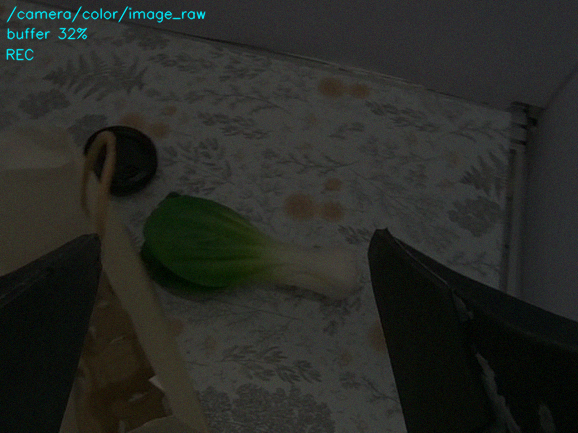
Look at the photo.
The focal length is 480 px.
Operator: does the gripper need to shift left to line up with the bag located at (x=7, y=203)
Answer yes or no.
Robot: Yes
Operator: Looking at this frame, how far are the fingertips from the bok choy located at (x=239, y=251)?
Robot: Around 36.3 cm
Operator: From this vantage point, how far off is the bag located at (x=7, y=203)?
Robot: Around 37.2 cm
